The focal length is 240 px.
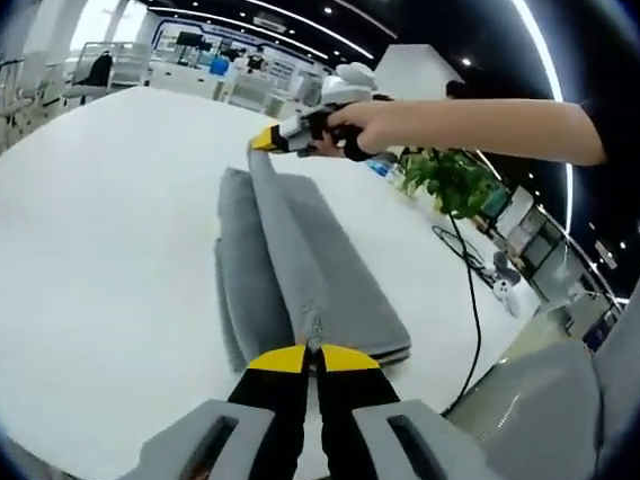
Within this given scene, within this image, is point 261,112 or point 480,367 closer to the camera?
point 480,367

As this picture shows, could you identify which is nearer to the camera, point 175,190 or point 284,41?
point 175,190

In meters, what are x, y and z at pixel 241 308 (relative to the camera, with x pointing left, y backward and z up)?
(0.062, -0.178, -0.054)

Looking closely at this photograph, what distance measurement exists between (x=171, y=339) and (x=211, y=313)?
0.043 metres

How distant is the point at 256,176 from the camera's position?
279 millimetres

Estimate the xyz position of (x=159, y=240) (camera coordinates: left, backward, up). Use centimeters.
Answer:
(16.1, -20.1, -0.1)

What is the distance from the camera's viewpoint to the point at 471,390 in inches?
8.88

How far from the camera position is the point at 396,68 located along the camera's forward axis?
307.9 centimetres

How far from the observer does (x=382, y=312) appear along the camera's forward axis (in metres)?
0.237

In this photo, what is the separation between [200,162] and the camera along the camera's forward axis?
363 millimetres

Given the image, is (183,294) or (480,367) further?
(480,367)

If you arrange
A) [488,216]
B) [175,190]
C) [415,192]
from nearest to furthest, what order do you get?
[175,190] < [415,192] < [488,216]

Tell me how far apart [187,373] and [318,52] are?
22.354ft

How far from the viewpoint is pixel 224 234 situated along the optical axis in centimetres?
24.7

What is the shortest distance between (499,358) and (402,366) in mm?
281

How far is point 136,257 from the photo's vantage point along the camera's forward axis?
0.563 feet

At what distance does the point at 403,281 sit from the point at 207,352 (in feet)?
1.028

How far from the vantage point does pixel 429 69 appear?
8.793 feet

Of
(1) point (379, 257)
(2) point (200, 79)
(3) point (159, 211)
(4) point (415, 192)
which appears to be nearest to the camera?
(3) point (159, 211)

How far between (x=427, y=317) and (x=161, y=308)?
1.100 feet

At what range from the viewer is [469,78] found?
2763mm

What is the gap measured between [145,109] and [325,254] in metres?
0.642

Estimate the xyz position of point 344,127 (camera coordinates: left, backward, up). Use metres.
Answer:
(-0.031, -0.282, 0.144)
